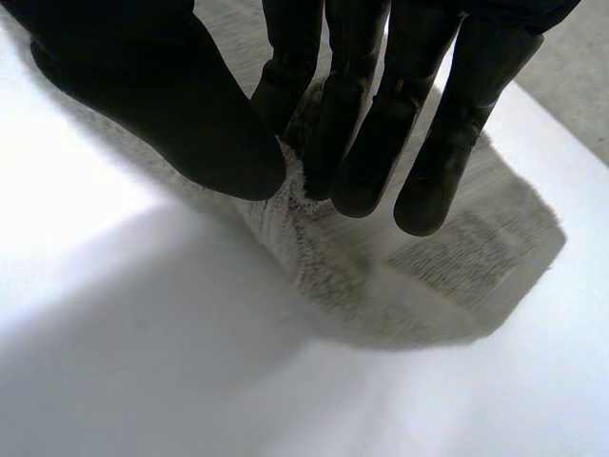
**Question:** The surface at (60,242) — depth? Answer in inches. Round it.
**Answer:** 6 in

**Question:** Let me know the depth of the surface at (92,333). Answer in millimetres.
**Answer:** 132 mm

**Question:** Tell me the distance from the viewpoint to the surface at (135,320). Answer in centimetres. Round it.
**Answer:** 14 cm

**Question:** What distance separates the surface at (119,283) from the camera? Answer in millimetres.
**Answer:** 144 mm

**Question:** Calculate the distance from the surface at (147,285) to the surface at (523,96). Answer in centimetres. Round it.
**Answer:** 57 cm

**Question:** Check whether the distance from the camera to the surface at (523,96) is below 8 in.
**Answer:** No

